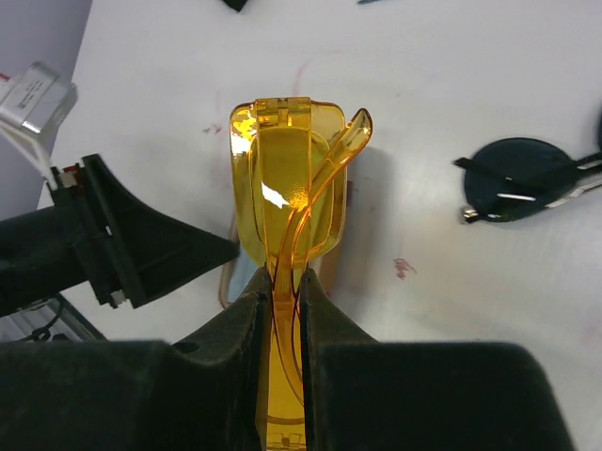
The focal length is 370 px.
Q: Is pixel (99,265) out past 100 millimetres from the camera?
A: Yes
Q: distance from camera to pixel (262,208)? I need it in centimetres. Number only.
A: 13.4
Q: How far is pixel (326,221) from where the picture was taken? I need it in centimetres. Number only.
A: 13.9
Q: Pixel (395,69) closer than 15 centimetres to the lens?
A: No
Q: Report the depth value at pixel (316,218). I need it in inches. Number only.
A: 5.5
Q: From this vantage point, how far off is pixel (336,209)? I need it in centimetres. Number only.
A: 14.1
